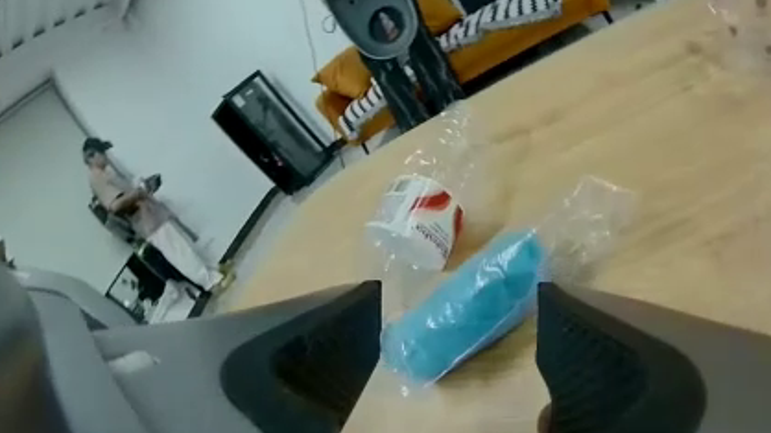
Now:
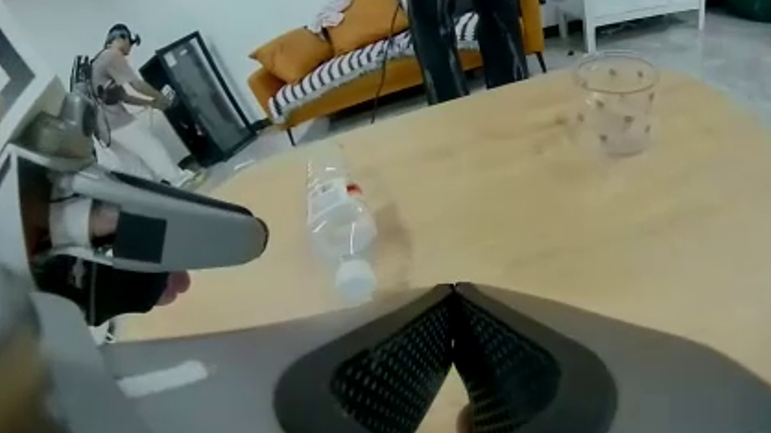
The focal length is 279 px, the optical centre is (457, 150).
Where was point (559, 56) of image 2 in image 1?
[627, 12]
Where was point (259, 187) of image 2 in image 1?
[333, 201]
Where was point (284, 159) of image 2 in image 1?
[356, 169]
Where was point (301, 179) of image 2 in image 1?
[376, 185]
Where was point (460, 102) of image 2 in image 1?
[551, 59]
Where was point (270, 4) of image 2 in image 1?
[321, 28]
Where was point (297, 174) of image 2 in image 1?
[371, 180]
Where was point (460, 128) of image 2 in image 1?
[563, 84]
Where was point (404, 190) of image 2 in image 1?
[515, 169]
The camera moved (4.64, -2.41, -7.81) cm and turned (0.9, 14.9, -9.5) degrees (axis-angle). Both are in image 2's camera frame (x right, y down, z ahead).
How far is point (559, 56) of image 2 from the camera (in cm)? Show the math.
In image 1: (627, 12)
Lens distortion: too large to triangulate
Depth ≈ 166.3 cm
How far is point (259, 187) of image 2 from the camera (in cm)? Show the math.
In image 1: (333, 201)
Lens distortion: too large to triangulate
Depth ≈ 45.0 cm
